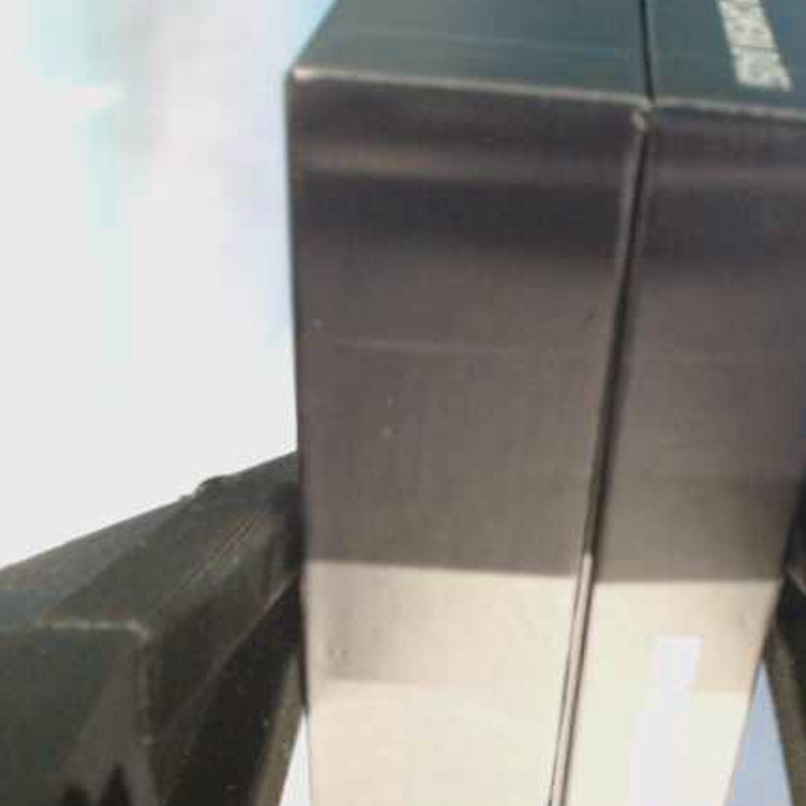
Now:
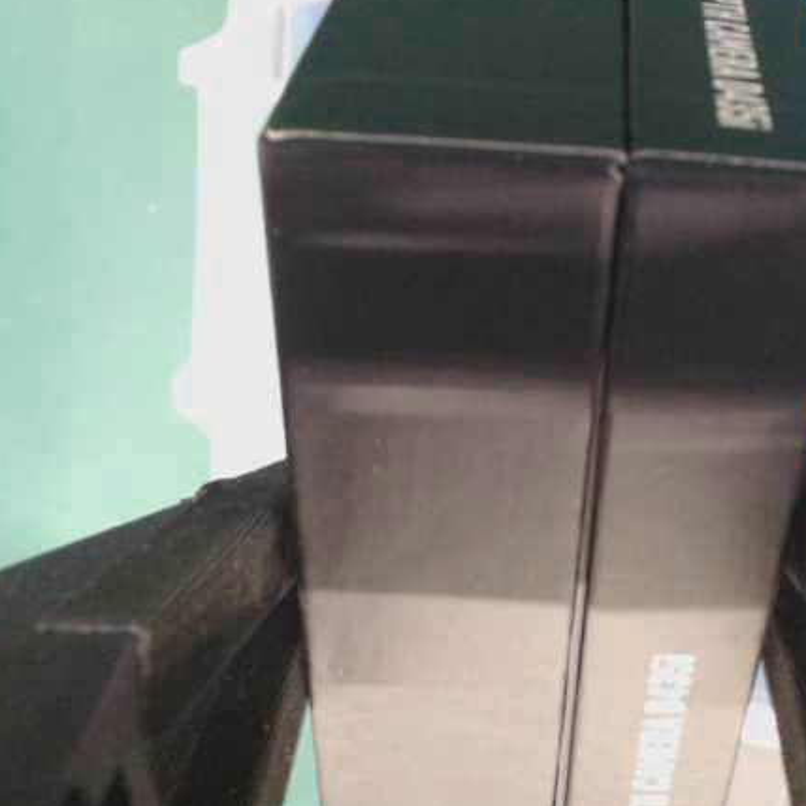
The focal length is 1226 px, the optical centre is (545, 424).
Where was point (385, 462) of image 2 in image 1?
moved
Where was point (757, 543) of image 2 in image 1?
moved
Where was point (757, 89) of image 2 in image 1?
moved
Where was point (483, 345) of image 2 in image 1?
moved
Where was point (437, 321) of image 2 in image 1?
moved
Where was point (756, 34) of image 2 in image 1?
moved
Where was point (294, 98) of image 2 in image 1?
moved
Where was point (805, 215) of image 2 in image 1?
moved
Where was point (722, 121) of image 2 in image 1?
moved
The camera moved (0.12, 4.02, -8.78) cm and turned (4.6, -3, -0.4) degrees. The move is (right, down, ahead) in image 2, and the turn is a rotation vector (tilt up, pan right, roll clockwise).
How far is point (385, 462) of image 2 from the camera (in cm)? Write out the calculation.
Same point in image 1: it moved, so can't triangulate
Estimated depth ≈ 11.4 cm
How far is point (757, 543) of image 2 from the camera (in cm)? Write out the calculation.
Same point in image 1: it moved, so can't triangulate
Estimated depth ≈ 12.0 cm
